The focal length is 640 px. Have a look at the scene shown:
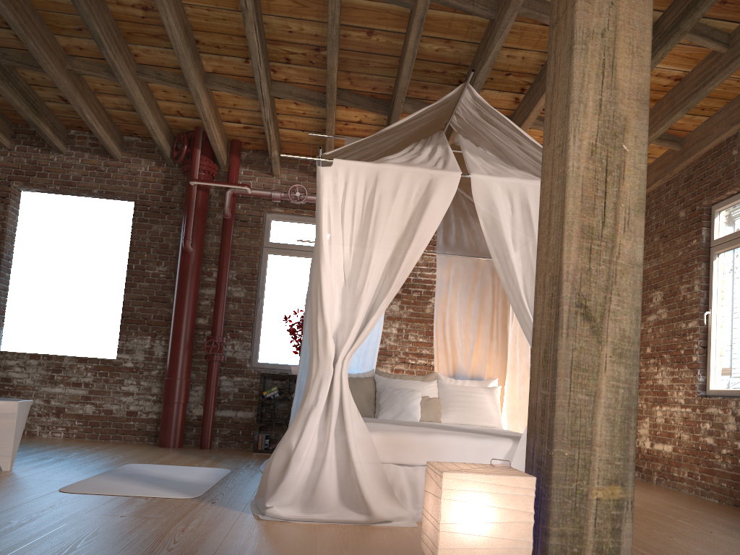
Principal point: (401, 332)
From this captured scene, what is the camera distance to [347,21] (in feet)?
15.9

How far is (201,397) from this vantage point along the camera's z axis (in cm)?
699

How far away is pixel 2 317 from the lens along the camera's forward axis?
22.9 ft

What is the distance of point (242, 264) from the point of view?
7.17 m

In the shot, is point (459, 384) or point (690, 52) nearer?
point (690, 52)

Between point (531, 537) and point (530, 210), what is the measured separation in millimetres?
2348

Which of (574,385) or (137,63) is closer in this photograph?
(574,385)

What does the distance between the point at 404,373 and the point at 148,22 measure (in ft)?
13.8

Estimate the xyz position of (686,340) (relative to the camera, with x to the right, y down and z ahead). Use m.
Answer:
(2.72, 0.07, 6.07)

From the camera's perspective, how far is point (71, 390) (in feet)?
22.4

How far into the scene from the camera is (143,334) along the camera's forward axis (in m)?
6.97

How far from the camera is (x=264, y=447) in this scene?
675cm

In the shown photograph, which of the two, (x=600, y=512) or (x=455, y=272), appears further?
(x=455, y=272)

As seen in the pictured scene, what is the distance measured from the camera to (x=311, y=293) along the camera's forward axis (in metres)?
3.86

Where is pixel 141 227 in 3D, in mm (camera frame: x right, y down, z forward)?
(-2893, -1160, 7066)

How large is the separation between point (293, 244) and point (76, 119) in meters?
2.62

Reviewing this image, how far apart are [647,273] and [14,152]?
277 inches

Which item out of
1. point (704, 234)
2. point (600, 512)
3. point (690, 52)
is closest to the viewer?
point (600, 512)

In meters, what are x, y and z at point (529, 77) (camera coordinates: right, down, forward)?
(1.08, -2.18, 5.44)

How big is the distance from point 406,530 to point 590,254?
194cm

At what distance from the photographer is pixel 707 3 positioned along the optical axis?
13.2 ft

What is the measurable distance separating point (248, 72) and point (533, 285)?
11.3 feet

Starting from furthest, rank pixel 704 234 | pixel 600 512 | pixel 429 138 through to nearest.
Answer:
pixel 704 234 > pixel 429 138 > pixel 600 512
